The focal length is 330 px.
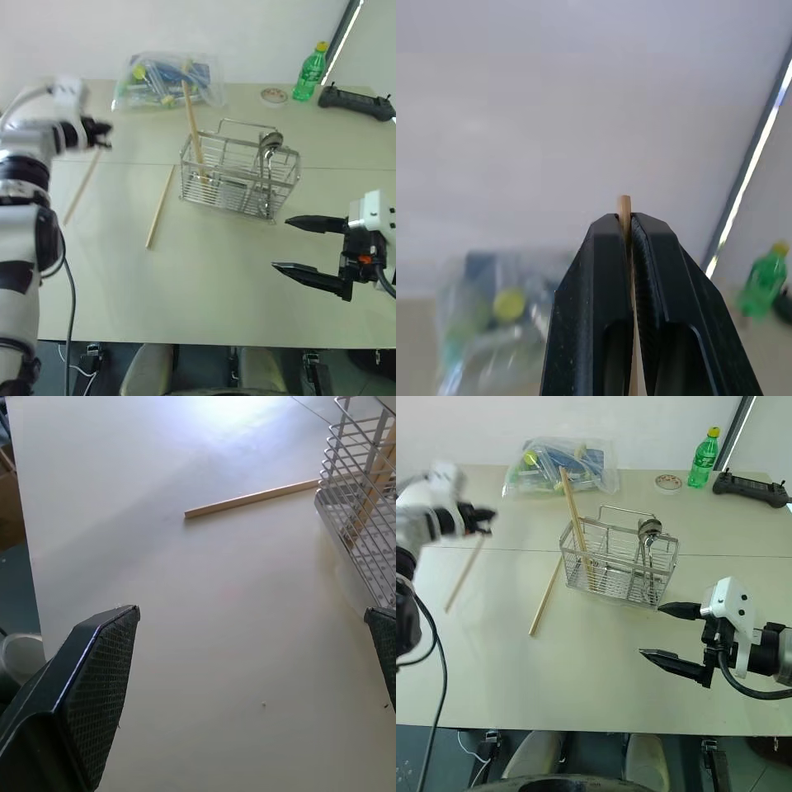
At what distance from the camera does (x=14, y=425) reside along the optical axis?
512 mm

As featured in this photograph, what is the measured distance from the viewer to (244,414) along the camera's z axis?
1.496ft

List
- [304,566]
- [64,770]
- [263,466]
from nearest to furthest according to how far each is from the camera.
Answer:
[64,770] < [304,566] < [263,466]

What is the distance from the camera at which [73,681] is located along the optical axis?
2.38 inches

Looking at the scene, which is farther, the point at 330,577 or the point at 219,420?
the point at 219,420

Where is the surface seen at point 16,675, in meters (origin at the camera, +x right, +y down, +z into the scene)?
(-0.216, 0.097, 0.389)

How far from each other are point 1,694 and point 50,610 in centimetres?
17.2

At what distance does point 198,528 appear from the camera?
1.074 ft

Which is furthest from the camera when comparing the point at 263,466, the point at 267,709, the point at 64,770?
the point at 263,466

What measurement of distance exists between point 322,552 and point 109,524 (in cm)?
21.7

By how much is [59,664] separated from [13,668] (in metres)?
0.385

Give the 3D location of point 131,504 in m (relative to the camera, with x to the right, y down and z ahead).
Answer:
(-0.073, -0.099, 0.362)

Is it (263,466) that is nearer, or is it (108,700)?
(108,700)

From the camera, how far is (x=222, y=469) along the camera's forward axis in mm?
383

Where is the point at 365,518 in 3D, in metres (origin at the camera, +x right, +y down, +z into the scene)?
(0.142, -0.064, 0.270)

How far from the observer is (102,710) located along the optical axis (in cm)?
7.2

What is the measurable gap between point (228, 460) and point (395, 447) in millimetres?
211

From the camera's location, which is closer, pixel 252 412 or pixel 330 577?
pixel 330 577

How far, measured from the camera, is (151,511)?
1.150ft

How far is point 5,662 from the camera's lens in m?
0.383

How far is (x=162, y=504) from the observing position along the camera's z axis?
356mm

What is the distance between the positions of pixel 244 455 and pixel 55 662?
0.386m

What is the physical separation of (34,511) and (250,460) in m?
0.261
